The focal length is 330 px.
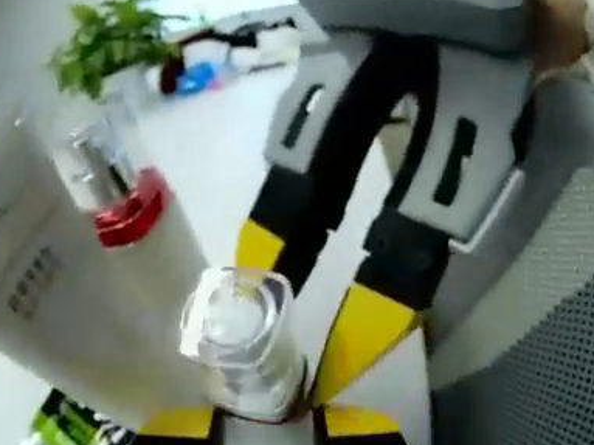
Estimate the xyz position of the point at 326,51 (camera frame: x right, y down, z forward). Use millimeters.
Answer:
(12, -64, 111)

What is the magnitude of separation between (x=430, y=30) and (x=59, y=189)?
11.9 centimetres

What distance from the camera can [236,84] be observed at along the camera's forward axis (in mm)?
749

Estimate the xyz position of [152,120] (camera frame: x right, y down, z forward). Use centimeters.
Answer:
(-31.6, -24.0, 66.8)

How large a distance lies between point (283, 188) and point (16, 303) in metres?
0.089

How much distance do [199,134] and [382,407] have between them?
483 mm

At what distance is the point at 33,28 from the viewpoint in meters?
1.488

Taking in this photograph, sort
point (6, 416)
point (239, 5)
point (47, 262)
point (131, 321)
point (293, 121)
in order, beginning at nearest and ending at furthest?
point (47, 262), point (131, 321), point (293, 121), point (6, 416), point (239, 5)

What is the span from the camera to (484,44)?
7.4 cm

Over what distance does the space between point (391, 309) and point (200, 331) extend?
5.1 cm

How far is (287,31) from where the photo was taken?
98.7cm

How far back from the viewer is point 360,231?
26.9cm

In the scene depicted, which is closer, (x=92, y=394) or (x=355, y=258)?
(x=92, y=394)

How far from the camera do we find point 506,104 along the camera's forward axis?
73 mm

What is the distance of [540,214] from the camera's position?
0.443 ft

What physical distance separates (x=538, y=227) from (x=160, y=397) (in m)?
0.190

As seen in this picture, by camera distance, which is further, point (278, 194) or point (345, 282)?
point (345, 282)

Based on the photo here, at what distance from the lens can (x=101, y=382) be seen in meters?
0.081

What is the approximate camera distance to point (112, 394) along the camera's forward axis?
0.278 ft

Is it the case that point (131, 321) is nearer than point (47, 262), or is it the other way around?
point (47, 262)

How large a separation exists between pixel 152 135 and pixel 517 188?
62.1 cm

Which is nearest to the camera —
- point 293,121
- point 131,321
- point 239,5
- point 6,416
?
point 131,321

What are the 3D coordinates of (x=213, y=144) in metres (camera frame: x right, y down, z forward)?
(-0.120, -0.116, 0.466)
